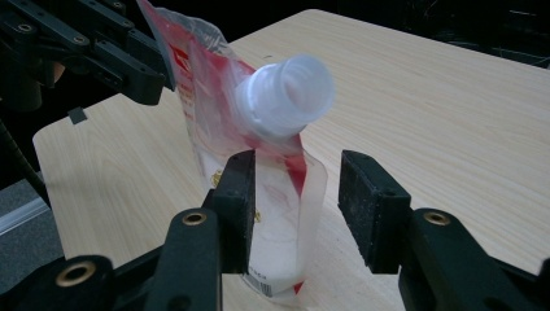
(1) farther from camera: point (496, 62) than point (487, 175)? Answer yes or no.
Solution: yes
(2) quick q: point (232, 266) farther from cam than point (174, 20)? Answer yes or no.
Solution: no
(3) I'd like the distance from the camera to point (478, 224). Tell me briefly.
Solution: Roughly 9.6 in from the viewpoint.
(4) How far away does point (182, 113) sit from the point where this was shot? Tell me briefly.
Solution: Roughly 16.2 in.
